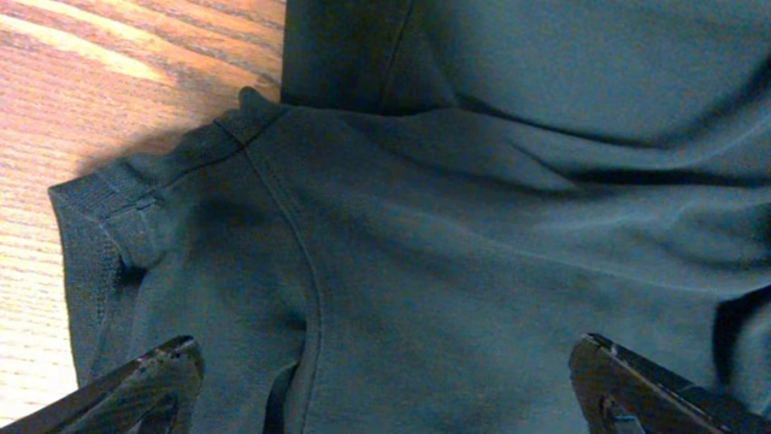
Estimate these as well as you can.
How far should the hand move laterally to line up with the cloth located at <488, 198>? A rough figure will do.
Right 5 centimeters.
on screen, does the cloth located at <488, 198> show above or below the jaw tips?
Above.
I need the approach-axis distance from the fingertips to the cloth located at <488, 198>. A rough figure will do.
Around 12 centimeters.
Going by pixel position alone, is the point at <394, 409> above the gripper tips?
No.
